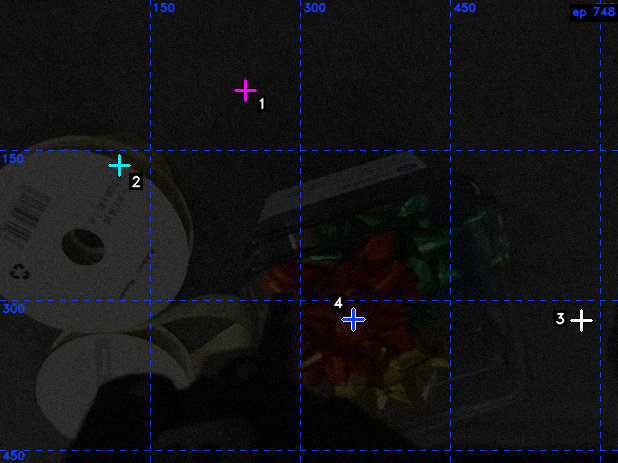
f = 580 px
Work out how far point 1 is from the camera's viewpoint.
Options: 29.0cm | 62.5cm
29.0cm
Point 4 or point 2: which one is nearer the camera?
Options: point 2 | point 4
point 4
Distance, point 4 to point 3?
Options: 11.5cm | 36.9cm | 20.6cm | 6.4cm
20.6cm
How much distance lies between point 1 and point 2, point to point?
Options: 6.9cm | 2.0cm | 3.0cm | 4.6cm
6.9cm
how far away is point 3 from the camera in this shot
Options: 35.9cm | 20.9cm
35.9cm
